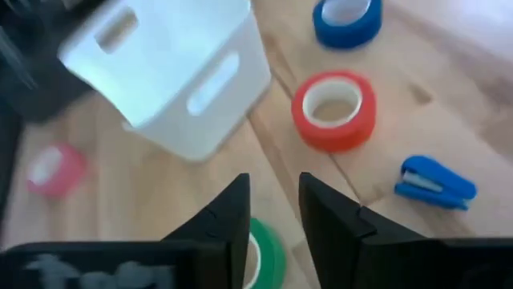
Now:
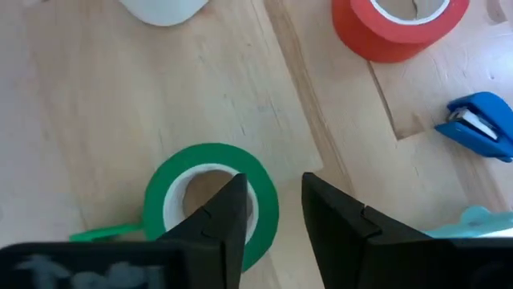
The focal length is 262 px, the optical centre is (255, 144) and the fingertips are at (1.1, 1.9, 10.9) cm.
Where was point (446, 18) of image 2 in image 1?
[365, 111]
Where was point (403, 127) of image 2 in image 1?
[367, 196]
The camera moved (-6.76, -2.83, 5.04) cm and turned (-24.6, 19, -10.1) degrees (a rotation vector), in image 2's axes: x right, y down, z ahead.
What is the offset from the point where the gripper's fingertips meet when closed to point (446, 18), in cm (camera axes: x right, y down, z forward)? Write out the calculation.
Match in image 1: (365, 111)
Lens distortion: small
Without the rotation = (365, 111) rotated by (24.6, -19, 10.1) degrees = (294, 5)
Parallax in x = 294 - 446 = -152 px
Pixels from centre = 294 - 255 = 39 px
Depth = (focal length * move right - pixels from centre * move ahead) / parallax = (262 * (-6.76) - 39 * 5.04) / (-152) = (-1771.12 - 196.56) / (-152) = -1967.68 / (-152) = 12.9 cm
Right of the camera ~ 9.6 cm
Down from the camera ~ -6.3 cm
Offset = (right, down, depth) - fingertips = (9.6, -6.3, 12.9) - (1.1, 1.9, 10.9) = (8.5, -8.2, 2.0) cm
If I closed now, would that point be between the fingertips? no
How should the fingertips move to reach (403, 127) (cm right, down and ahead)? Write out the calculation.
Match in image 1: (367, 196)
Lens distortion: small
Without the rotation = (367, 196) rotated by (24.6, -19, 10.1) degrees = (273, 92)
Parallax in x = 273 - 403 = -130 px
Pixels from centre = 273 - 255 = 18 px
Depth = (focal length * move right - pixels from centre * move ahead) / parallax = (262 * (-6.76) - 18 * 5.04) / (-130) = (-1771.12 - 90.72) / (-130) = -1861.84 / (-130) = 14.3 cm
Right of the camera = (x - centre x) * depth / focal length = (403 - 255) * 14.3 / 262 = 8.1 cm
Down from the camera = (y - centre y) * depth / focal length = (127 - 144) * 14.3 / 262 = -0.9 cm
Offset = (right, down, depth) - fingertips = (8.1, -0.9, 14.3) - (1.1, 1.9, 10.9) = (7.0, -2.8, 3.4) cm
If I closed now, would that point be between the fingertips? no
